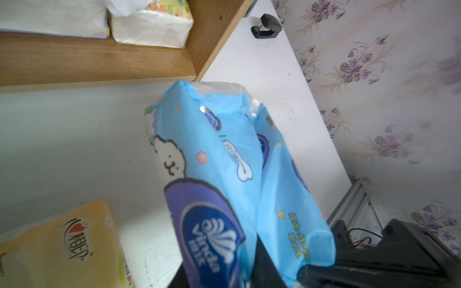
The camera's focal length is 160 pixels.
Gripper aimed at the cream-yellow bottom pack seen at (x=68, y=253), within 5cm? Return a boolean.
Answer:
false
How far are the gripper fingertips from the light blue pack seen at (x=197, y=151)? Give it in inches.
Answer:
Looks like 2.1in.
